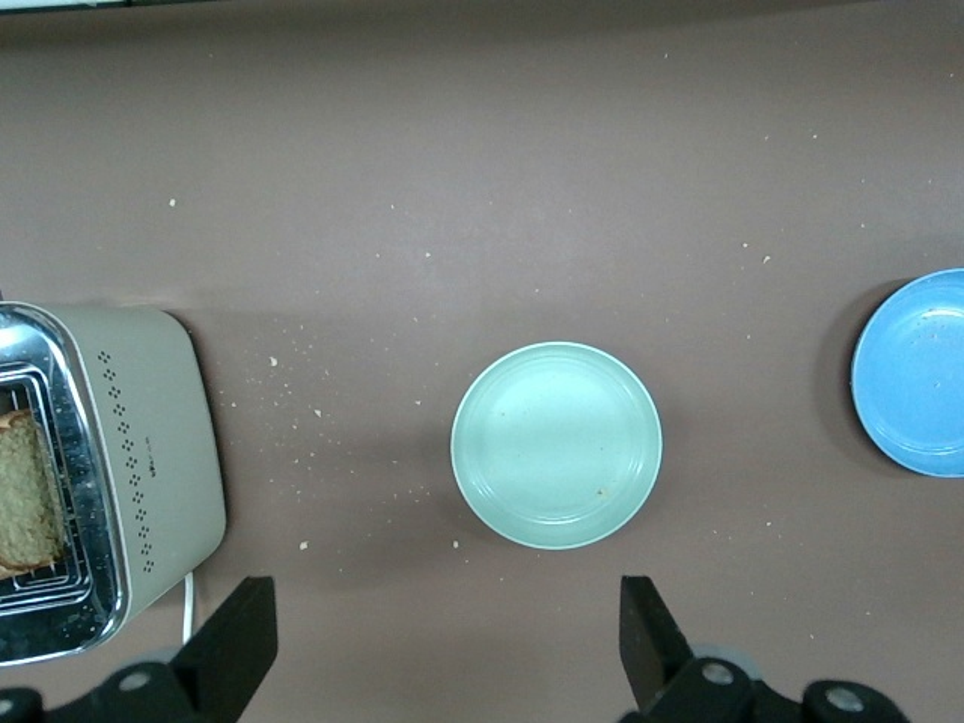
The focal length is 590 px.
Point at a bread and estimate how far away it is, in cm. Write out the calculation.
Position in the image: (32, 518)
Opposite edges: (31, 413), (31, 570)
Apparent size = 570 - 413 = 157 px
Physical size ~ 10.4 cm
Distance from the camera = focal length * physical size / apparent size = 590 * 10.4 / 157 = 39.1 cm
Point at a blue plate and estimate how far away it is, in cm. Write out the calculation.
Position in the image: (909, 357)
Opposite edges: (908, 285), (908, 467)
Apparent size = 467 - 285 = 182 px
Physical size ~ 17.5 cm
Distance from the camera = focal length * physical size / apparent size = 590 * 17.5 / 182 = 56.7 cm
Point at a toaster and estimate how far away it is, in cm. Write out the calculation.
Position in the image: (106, 377)
Opposite edges: (112, 308), (112, 634)
Apparent size = 634 - 308 = 326 px
Physical size ~ 24.6 cm
Distance from the camera = focal length * physical size / apparent size = 590 * 24.6 / 326 = 44.5 cm
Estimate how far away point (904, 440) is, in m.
0.57
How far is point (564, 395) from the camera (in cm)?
56.2
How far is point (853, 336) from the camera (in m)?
0.57
